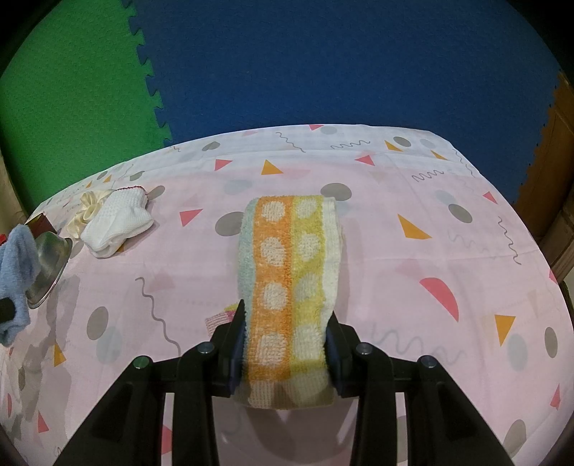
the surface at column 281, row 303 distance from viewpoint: 10 centimeters
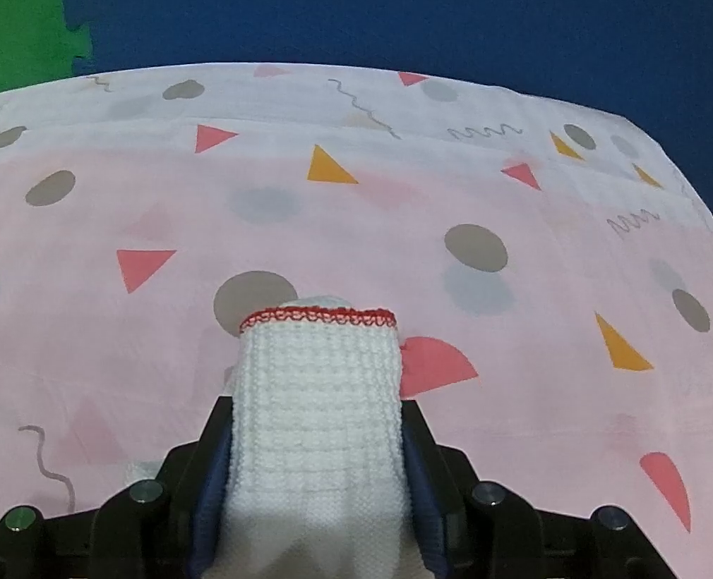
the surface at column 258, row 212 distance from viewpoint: 19 centimeters
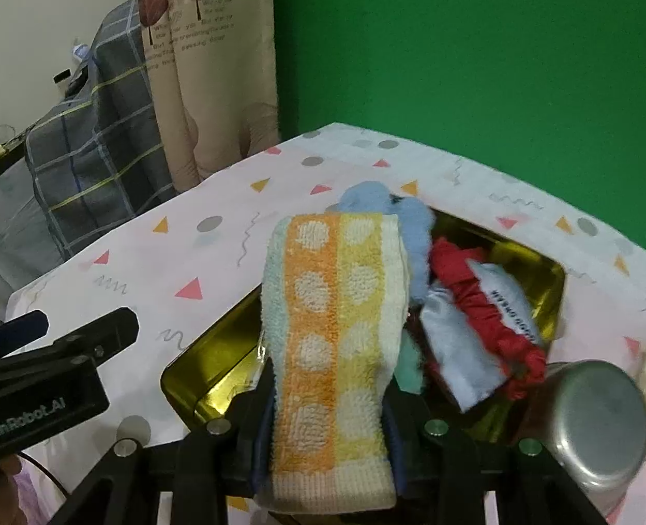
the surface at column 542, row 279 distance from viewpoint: 20 centimeters
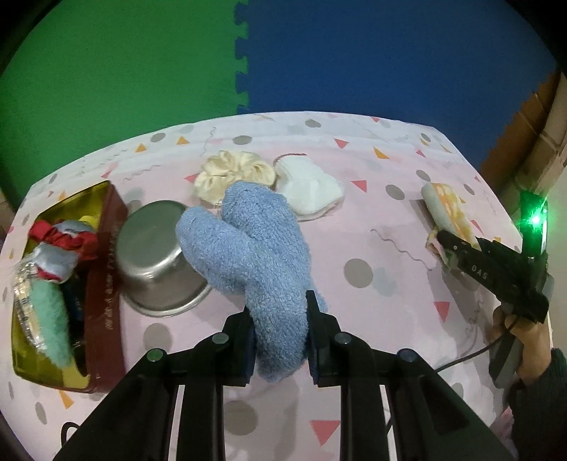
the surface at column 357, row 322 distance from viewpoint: 18 centimeters
